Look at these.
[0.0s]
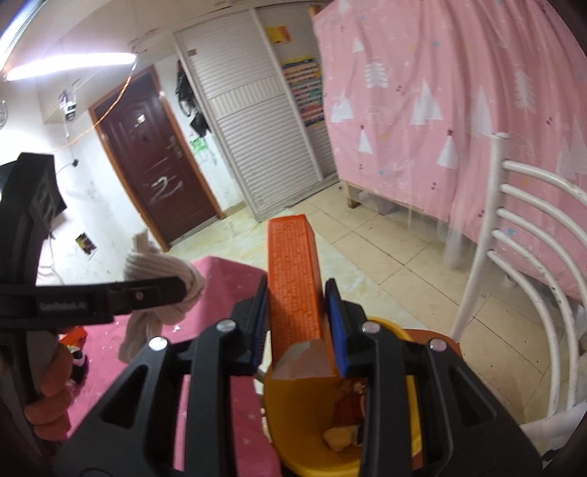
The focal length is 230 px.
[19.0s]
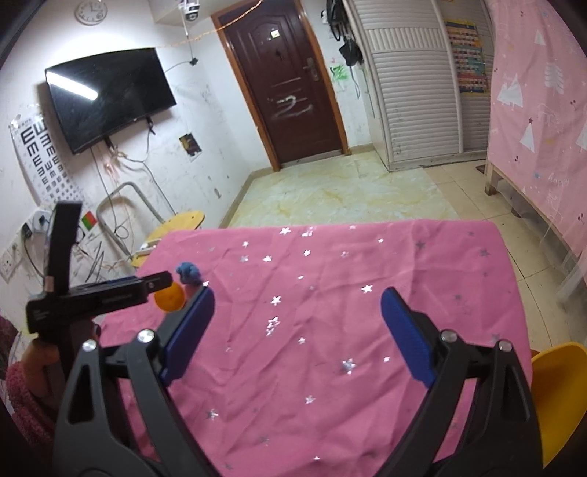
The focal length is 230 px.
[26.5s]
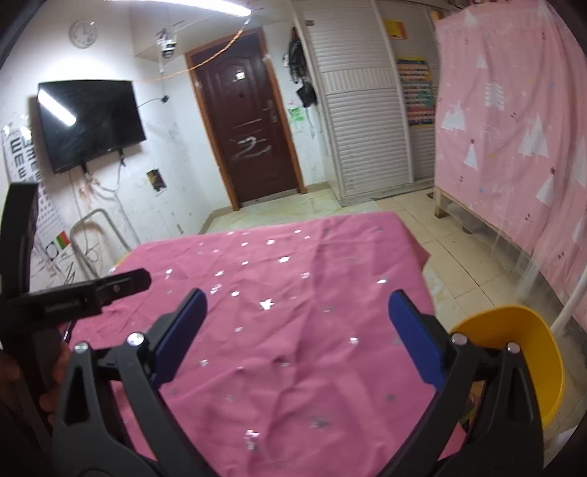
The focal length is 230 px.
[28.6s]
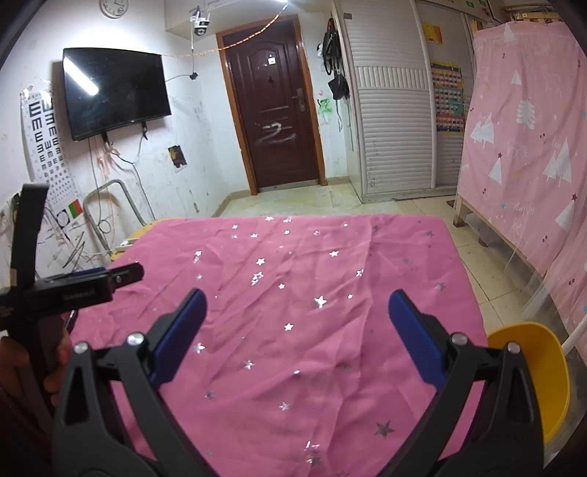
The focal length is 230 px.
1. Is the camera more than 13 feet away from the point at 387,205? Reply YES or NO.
NO.
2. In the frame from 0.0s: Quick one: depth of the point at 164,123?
Around 6.3 feet.
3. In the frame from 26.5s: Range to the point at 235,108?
Around 7.1 feet.
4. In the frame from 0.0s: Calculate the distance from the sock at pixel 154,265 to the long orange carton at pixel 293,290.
Around 0.3 feet.
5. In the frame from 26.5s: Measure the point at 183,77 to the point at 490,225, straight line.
Around 10.0 feet.
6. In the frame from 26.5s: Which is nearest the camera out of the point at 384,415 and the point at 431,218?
The point at 384,415.
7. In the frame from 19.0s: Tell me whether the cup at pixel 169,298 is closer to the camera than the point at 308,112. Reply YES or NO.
YES.
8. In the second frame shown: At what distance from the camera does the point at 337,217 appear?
Around 5.1 feet.
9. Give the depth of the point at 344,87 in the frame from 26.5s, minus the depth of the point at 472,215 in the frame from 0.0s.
2.7 feet.
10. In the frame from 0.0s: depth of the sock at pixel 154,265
Around 0.4 feet.
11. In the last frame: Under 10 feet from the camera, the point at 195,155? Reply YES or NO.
YES.
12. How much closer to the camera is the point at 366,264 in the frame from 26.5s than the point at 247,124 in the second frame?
6.5 feet.
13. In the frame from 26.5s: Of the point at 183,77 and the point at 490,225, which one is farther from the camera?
The point at 183,77.
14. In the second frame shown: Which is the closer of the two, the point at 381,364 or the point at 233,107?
The point at 381,364.
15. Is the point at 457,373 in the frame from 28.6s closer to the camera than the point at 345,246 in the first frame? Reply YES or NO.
YES.
